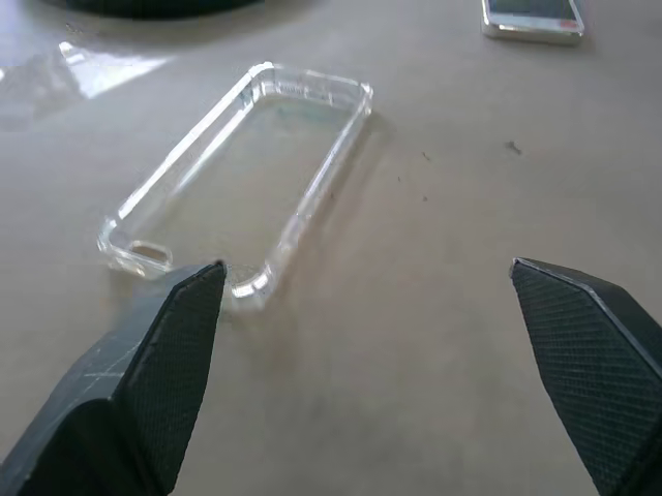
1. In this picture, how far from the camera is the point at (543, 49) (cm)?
24.0
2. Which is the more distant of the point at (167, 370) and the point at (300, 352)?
point at (300, 352)
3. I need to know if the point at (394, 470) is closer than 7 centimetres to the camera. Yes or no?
No.
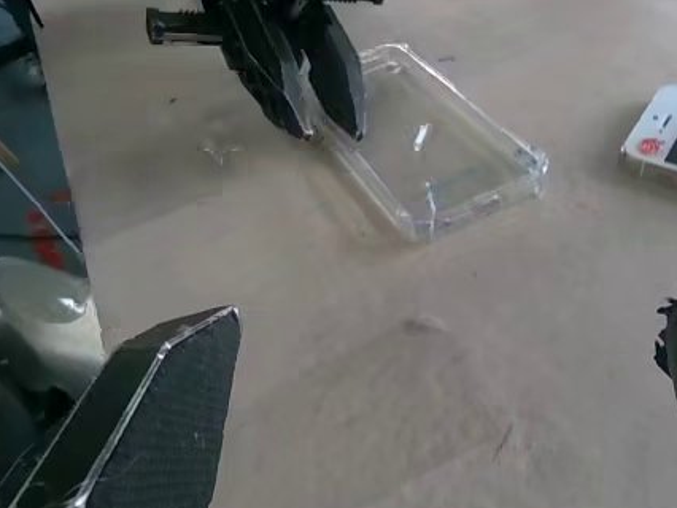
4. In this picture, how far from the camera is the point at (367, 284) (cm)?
21.9
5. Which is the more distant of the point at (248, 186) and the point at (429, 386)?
point at (248, 186)
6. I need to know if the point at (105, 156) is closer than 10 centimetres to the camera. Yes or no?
No.
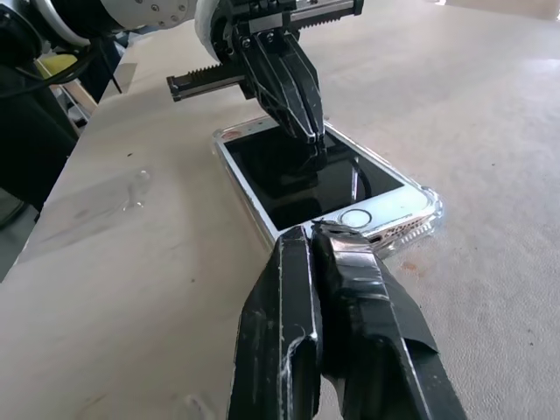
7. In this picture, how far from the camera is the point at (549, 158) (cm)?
12.9
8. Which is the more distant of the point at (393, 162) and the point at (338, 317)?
point at (393, 162)
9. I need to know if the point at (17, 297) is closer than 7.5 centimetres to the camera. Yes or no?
No.
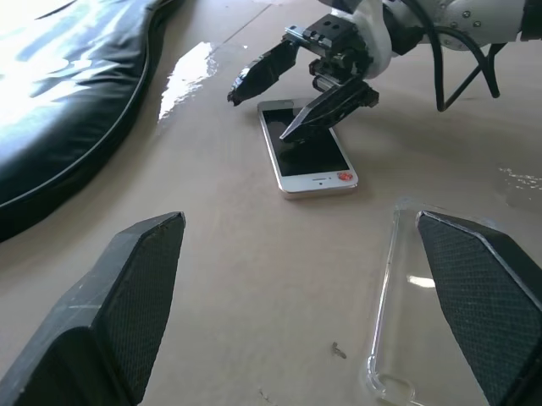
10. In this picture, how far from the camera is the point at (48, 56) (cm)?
33.7
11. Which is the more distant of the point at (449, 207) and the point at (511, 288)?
point at (449, 207)
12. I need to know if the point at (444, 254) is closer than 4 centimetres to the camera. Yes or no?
No.
